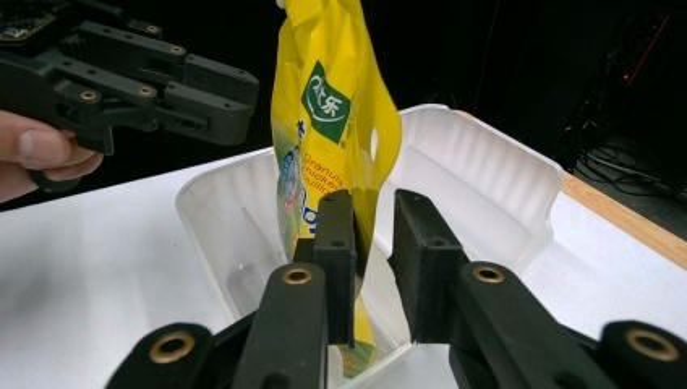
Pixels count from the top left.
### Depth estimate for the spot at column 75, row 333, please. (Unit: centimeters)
Approx. 23.6 centimeters

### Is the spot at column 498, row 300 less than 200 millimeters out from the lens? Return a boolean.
True

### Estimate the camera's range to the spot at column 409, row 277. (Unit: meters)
Approx. 0.085 meters

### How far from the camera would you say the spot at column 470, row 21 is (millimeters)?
Approx. 1190 millimeters

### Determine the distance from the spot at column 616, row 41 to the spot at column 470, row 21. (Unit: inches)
Approx. 22.3 inches

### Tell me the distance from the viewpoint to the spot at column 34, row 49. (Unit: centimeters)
Approx. 14.9 centimeters

